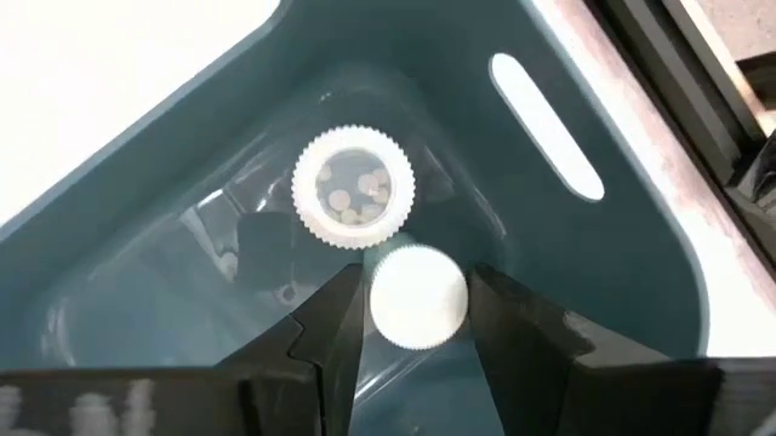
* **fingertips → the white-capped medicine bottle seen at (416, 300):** 1.8 cm
